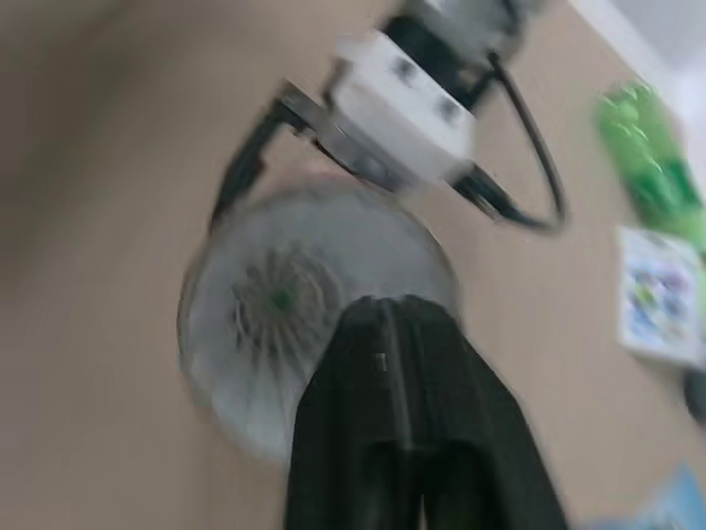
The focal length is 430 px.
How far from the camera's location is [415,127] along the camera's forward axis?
126 mm

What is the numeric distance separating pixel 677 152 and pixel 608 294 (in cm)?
19.8

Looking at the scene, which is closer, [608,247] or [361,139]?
[361,139]

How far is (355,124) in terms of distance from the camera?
129 mm

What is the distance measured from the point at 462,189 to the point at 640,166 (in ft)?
1.46

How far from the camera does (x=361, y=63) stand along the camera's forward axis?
128mm

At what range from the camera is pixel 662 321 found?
1.443ft

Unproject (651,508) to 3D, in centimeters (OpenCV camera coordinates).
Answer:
(26.5, 21.5, 37.9)

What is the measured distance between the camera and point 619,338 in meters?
0.42

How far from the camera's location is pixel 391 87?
12.9cm

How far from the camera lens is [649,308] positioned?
444mm

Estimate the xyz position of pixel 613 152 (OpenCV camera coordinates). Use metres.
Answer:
(0.314, -0.136, 0.513)

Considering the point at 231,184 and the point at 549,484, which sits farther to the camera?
the point at 231,184

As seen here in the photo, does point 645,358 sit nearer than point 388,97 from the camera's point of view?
No

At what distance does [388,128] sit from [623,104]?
1.624 feet

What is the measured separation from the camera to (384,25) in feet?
0.61

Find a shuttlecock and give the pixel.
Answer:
(277, 305)

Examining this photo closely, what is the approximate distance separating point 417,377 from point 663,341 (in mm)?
483
